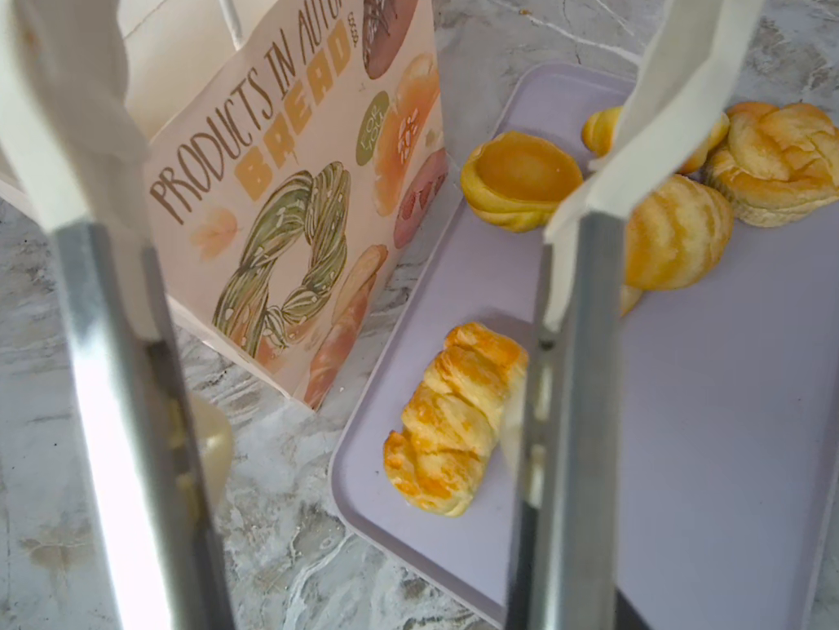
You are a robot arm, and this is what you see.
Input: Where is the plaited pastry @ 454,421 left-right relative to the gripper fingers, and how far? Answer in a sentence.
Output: Centering the tool tip on the plaited pastry @ 454,421 calls for a sideways translation of 45 millimeters to the right.
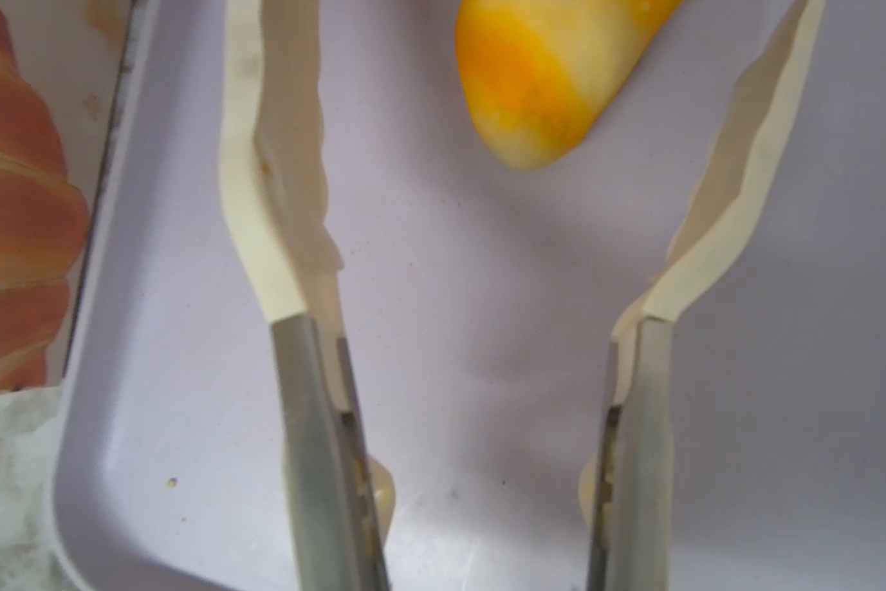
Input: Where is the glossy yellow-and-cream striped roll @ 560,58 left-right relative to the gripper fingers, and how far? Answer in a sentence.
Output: Centering the tool tip on the glossy yellow-and-cream striped roll @ 560,58 calls for a sideways translation of 15 millimeters to the right.
